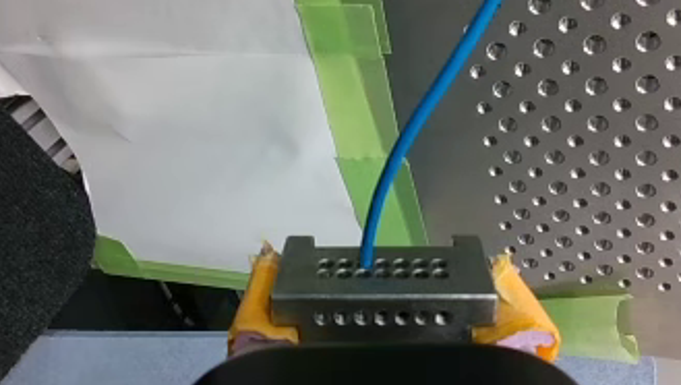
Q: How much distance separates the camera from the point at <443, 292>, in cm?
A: 11.3cm
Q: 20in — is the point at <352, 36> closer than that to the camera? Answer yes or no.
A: Yes
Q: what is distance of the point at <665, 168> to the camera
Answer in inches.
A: 11.0in
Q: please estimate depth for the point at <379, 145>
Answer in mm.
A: 336mm
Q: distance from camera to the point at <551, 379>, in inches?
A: 3.2in
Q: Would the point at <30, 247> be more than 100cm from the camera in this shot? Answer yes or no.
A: No
